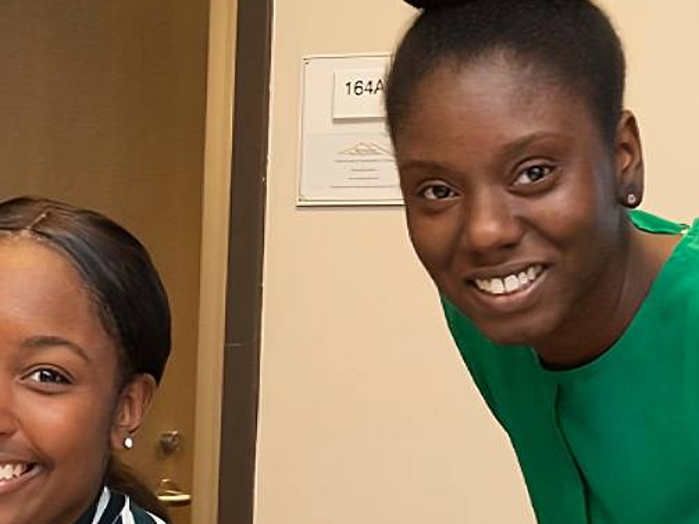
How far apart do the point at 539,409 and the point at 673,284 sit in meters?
0.16

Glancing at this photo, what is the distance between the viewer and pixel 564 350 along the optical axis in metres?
1.58

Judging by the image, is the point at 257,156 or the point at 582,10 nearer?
the point at 582,10

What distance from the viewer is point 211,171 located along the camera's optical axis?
404 centimetres

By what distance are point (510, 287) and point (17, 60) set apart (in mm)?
2662

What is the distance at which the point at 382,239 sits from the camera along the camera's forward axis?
9.80 feet

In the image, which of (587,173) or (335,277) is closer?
(587,173)

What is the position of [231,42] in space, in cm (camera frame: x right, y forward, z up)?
(-19, 400, 36)

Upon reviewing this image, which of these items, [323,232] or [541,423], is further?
[323,232]

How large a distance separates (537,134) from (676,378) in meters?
0.19

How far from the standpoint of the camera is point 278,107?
3.07 meters

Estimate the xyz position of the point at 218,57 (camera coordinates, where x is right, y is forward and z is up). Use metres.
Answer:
(-0.21, 3.99, 0.33)

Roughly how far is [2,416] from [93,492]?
85 millimetres

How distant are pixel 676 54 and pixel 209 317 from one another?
1380 mm

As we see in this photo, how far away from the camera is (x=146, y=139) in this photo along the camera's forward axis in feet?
14.2

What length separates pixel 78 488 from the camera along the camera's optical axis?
1357 millimetres

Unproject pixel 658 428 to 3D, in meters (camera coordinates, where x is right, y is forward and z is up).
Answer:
(0.19, 1.55, -0.10)

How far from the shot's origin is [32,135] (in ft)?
13.4

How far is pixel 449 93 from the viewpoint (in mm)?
1468

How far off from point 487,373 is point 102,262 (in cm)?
44

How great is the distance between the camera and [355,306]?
119 inches
